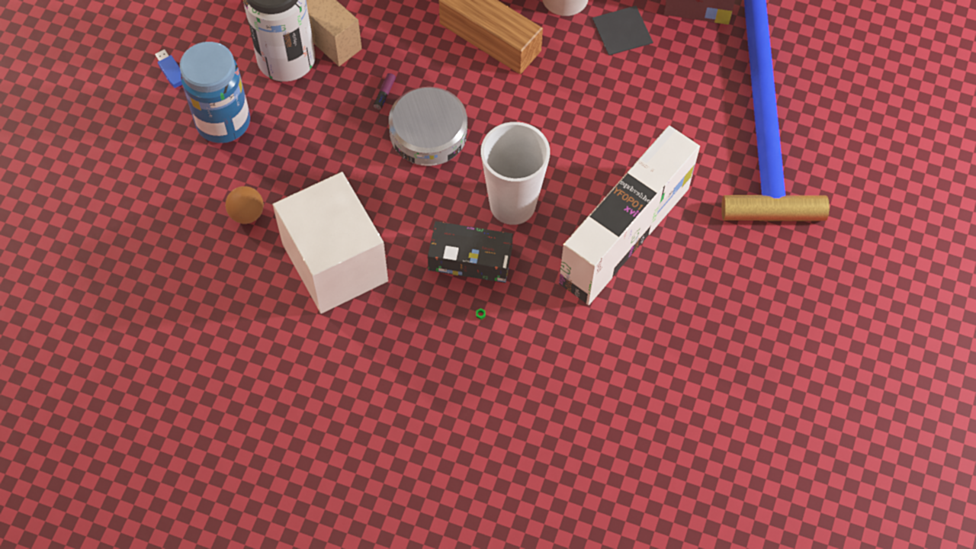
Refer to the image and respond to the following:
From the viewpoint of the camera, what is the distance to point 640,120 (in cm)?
164.7

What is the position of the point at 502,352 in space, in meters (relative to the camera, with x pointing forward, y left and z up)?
(1.521, -0.015, -0.080)

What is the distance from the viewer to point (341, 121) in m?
1.642

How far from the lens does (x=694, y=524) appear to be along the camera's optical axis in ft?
4.732

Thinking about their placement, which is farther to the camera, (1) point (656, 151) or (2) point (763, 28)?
(2) point (763, 28)

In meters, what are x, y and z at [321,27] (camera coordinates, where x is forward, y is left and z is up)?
(1.634, 0.184, 0.273)

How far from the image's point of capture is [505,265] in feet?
5.008

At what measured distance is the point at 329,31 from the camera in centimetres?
162.7

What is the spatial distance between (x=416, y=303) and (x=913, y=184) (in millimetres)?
558

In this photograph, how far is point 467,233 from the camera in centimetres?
154.3

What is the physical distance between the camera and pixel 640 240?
156.2 centimetres

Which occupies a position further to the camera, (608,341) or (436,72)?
(436,72)

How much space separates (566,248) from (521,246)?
0.353 ft

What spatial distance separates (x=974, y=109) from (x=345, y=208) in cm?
71.8

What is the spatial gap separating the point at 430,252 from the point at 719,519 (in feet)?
1.303

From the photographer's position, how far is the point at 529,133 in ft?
4.981

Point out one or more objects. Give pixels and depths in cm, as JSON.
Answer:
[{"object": "box", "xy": [627, 215], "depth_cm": 148.9}, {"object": "tile", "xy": [622, 30], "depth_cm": 169.7}]
